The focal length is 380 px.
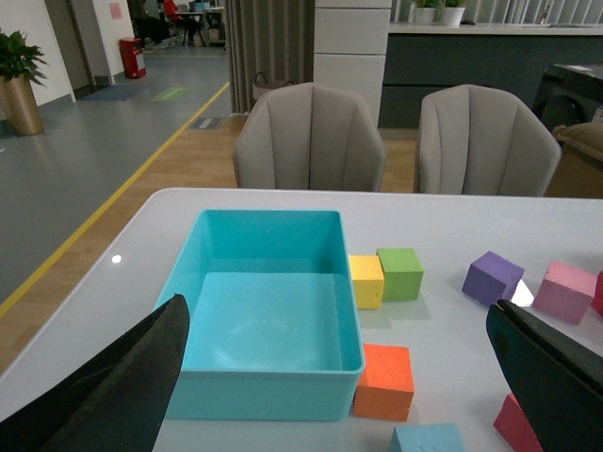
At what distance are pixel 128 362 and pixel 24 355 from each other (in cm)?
58.1

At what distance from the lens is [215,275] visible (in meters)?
0.656

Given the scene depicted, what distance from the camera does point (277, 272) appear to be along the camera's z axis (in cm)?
66.2

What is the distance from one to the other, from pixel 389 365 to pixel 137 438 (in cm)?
38.6

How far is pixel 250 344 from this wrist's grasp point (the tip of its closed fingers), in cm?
45.4

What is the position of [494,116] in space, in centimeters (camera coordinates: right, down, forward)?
(52.6, -31.3, 101.6)

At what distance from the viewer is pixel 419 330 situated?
1.803ft

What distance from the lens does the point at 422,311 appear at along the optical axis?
1.916 feet

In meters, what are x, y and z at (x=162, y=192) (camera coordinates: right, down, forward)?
(-0.359, -0.101, 0.974)

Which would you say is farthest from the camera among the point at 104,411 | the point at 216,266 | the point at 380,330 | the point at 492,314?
the point at 216,266

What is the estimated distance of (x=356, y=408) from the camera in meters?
0.424

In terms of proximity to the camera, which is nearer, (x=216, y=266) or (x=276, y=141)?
(x=216, y=266)

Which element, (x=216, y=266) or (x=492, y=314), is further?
(x=216, y=266)

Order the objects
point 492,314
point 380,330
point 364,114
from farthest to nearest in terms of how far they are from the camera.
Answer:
point 364,114 → point 380,330 → point 492,314

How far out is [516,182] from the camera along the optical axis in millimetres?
1060

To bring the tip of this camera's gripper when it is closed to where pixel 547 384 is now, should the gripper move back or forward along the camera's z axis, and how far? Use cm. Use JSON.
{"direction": "back", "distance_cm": 2.2}

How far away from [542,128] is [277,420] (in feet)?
3.380

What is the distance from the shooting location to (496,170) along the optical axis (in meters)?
1.052

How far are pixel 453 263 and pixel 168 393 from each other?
2.222 ft

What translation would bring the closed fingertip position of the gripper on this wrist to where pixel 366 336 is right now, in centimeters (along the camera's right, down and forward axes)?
(8.5, 13.0, 44.0)

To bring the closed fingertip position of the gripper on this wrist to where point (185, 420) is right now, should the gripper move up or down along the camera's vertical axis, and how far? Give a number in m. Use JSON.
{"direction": "down", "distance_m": 0.198}

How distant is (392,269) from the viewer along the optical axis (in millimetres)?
564

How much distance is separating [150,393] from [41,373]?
53.3cm

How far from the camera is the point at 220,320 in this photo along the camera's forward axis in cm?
56.4

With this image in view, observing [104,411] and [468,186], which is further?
[468,186]

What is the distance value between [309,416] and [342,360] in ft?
0.303

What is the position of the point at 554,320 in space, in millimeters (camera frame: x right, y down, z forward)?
(386, 136, 567)
